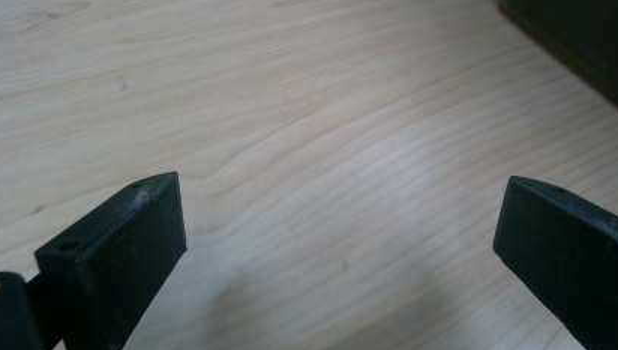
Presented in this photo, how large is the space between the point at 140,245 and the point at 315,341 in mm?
64

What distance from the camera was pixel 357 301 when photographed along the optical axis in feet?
0.360

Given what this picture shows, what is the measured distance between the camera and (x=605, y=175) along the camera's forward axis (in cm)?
13.3

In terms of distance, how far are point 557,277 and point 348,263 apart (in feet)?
0.202

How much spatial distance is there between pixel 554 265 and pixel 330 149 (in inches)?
3.54

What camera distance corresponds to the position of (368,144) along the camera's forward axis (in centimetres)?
14.4

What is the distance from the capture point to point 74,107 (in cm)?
15.9

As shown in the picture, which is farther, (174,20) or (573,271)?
(174,20)

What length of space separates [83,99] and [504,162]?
0.201 metres

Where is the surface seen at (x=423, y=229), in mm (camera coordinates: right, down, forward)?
(43, 20, 123)

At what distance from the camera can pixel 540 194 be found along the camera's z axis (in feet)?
0.241

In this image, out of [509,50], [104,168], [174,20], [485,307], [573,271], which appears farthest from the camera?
[174,20]

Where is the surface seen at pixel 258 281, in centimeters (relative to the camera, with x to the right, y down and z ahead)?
(-1.8, 3.7, 11.4)

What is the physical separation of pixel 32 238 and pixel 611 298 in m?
0.174

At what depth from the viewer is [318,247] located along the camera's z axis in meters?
0.120

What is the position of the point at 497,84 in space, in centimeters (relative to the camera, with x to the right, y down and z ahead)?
(9.4, -4.5, 16.2)

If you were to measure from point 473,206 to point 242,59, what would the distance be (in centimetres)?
13.4

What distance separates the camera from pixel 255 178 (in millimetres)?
136

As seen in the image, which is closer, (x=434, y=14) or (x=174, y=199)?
(x=174, y=199)

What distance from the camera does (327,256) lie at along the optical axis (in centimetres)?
11.8

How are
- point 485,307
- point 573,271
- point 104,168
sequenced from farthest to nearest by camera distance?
1. point 104,168
2. point 485,307
3. point 573,271

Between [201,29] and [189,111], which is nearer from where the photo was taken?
[189,111]

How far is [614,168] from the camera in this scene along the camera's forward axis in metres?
0.135
